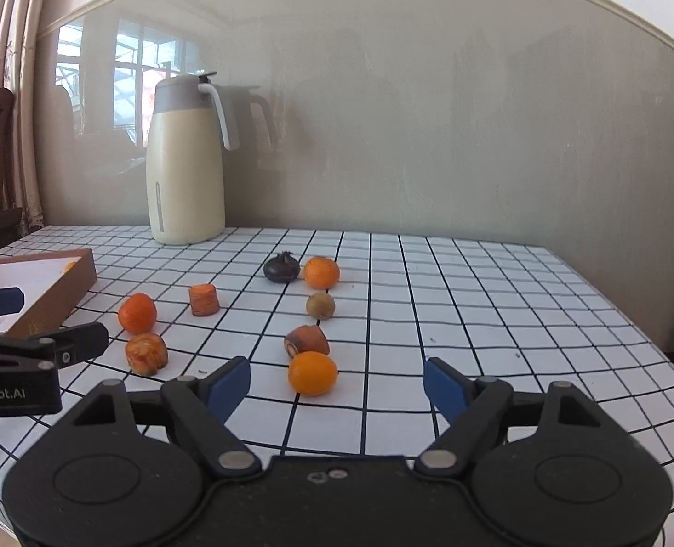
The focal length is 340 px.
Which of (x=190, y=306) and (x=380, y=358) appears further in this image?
(x=190, y=306)

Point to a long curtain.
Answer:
(16, 84)

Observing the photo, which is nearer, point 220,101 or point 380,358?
point 380,358

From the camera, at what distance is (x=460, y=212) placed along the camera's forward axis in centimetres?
59.1

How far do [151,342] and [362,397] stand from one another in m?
0.171

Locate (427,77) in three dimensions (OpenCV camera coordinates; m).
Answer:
(0.155, -0.337, 0.507)

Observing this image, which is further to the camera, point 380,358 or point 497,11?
point 497,11

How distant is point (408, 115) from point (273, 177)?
264 millimetres

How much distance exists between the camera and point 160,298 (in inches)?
14.01

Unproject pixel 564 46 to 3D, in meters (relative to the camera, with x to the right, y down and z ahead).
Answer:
(0.430, -0.436, 0.434)

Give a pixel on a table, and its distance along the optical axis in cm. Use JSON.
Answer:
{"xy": [485, 291], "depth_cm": 39.5}

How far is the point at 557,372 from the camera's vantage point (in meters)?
0.246

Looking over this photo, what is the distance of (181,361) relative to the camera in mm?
259

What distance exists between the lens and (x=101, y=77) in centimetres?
54.4

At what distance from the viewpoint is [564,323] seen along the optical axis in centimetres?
32.1

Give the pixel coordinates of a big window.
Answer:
[127, 61]

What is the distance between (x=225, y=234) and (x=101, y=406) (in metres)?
0.523

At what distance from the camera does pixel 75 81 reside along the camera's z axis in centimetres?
54.6

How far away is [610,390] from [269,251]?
0.460 metres

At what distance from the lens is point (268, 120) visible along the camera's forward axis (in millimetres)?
564
